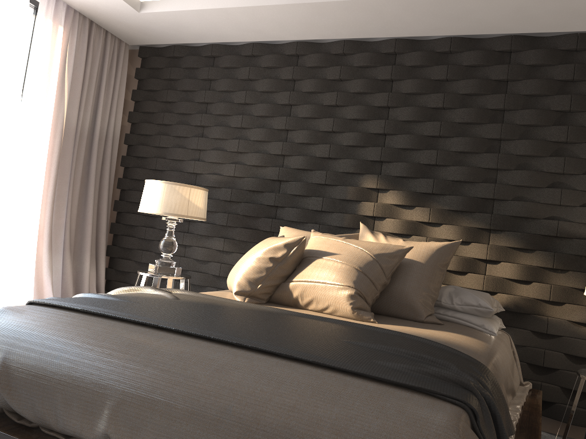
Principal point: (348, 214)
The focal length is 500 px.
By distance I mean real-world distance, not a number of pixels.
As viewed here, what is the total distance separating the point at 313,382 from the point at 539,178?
2292 millimetres

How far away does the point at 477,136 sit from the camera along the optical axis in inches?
133

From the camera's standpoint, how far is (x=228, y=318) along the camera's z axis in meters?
1.95

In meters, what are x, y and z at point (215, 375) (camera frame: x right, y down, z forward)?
(-0.39, 0.47, 1.46)

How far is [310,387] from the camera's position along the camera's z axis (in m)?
1.40

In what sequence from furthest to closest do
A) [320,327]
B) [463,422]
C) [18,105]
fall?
[18,105] > [320,327] > [463,422]

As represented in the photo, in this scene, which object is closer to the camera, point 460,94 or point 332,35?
point 460,94

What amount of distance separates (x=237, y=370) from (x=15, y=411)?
2.65ft

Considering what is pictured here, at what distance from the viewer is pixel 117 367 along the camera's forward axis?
153 centimetres

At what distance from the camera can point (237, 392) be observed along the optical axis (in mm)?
1398

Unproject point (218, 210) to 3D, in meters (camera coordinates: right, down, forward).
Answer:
(-1.04, -0.03, 4.03)

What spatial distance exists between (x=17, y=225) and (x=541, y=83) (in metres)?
3.76

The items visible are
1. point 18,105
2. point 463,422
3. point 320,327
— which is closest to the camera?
point 463,422

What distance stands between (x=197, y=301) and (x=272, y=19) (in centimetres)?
225

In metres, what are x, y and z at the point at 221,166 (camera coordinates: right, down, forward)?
(-1.03, -0.39, 4.08)

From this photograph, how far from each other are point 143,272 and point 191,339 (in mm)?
1924

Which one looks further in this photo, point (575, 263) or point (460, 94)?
point (460, 94)

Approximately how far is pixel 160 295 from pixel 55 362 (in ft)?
2.35

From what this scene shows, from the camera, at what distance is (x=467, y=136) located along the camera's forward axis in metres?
3.39

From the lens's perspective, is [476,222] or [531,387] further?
[476,222]

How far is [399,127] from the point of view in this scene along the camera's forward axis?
3560 mm

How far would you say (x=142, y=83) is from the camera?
14.7 ft

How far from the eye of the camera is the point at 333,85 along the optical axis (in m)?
3.80
